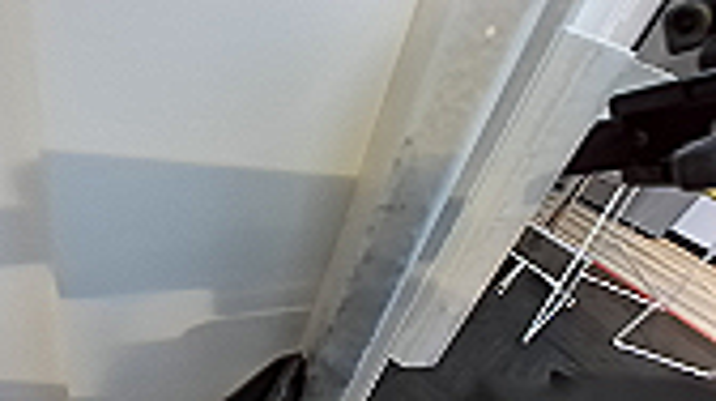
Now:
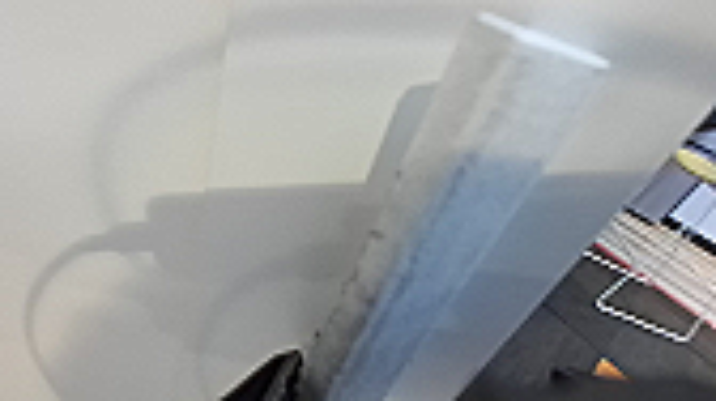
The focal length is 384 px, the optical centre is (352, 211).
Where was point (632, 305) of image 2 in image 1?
[650, 338]
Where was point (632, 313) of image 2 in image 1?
[657, 351]
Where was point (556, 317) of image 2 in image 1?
[577, 366]
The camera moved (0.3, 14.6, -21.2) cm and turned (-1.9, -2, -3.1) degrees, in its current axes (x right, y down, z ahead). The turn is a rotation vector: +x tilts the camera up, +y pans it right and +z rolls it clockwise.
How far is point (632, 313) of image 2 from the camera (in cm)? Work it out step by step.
Match in image 1: (657, 351)
Lens distortion: small
Without the rotation = (657, 351) rotated by (1.9, 2, 3.1) degrees = (668, 357)
Shift in y = 357 - 313 = 44 px
Pixels from centre = 357 - 211 = 146 px
Depth = (focal length * move down - pixels from centre * move ahead) / shift = (384 * 14.6 - 146 * (-21.2)) / 44 = (5606.4 - (-3095.2)) / 44 = 8701.6 / 44 = 197.8 cm
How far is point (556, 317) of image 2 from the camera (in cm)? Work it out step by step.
Match in image 1: (577, 366)
Lens distortion: small
Without the rotation = (577, 366) rotated by (1.9, 2, 3.1) degrees = (584, 367)
Shift in y = 367 - 317 = 50 px
Pixels from centre = 367 - 211 = 156 px
Depth = (focal length * move down - pixels from centre * move ahead) / shift = (384 * 14.6 - 156 * (-21.2)) / 50 = (5606.4 - (-3307.2)) / 50 = 8913.6 / 50 = 178.3 cm
